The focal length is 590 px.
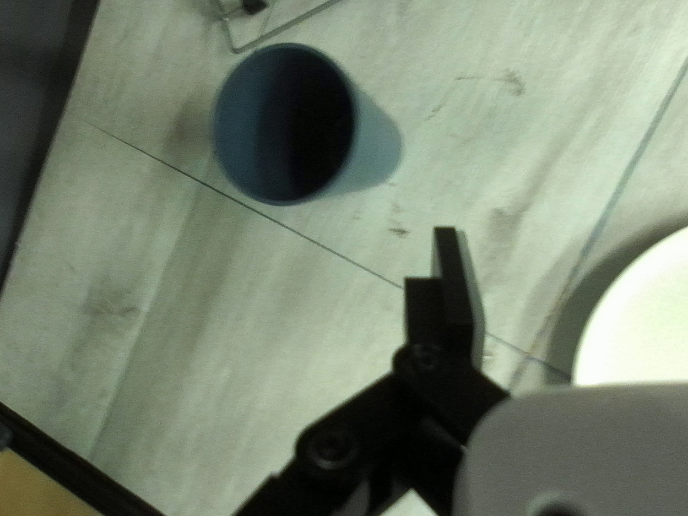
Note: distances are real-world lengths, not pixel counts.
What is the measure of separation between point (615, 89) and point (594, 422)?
1.273ft

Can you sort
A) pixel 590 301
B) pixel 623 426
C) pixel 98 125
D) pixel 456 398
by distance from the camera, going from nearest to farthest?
1. pixel 623 426
2. pixel 456 398
3. pixel 590 301
4. pixel 98 125

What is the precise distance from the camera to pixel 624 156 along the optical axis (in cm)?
40.1

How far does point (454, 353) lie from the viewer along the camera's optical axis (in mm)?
106

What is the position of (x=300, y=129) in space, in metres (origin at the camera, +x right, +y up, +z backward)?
(-0.030, 0.091, -0.425)

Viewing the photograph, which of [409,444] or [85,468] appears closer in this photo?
[409,444]

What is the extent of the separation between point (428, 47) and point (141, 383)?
385 mm

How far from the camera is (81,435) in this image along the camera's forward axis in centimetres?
58.7

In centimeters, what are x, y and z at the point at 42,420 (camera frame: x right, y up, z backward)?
(-29.0, -15.7, -60.1)

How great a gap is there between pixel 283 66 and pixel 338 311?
207 mm

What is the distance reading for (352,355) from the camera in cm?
48.5

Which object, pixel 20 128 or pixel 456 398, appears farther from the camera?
pixel 20 128

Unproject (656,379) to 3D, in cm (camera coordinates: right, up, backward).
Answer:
(22.1, -8.6, -40.4)

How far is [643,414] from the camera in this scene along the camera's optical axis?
74 millimetres

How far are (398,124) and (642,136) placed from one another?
17.6cm

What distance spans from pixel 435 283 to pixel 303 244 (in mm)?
362

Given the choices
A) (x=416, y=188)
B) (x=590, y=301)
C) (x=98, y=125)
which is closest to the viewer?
(x=590, y=301)

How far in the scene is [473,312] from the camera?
0.111 meters

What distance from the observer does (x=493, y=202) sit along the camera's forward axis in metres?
0.435

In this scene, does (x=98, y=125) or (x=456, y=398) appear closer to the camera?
(x=456, y=398)

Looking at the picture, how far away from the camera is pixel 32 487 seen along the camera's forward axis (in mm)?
613

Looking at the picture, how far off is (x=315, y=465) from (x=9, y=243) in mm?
606

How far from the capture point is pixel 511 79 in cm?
42.3
